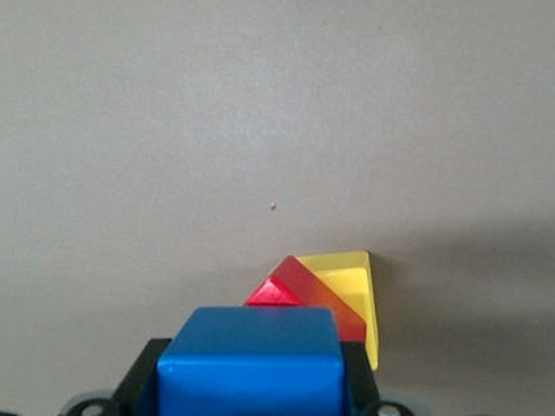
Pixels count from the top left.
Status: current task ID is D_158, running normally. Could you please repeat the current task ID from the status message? The current task ID is D_158.
how far is the blue block at (250,406) from pixel (175,113) in real life
No need to be exact. Roughly 198 mm
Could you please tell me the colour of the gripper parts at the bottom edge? Black or very dark grey
How far back from the lens is pixel (13,200)? No need to be exact. Roughly 316 mm
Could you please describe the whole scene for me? A few brightly coloured, smooth blocks in blue, red and yellow are clustered at the bottom of the view, with dark gripper parts on either side of the blue one. They are in front of a plain grey surface, which is mostly empty apart from a couple of tiny specks. A soft shadow falls to the right of the blocks.
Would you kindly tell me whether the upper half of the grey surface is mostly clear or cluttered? It is mostly clear.
The blue block at (250,406) — depth? No need to be exact. Roughly 133 mm
Less than 130 mm between the lens and pixel (34,410)? No
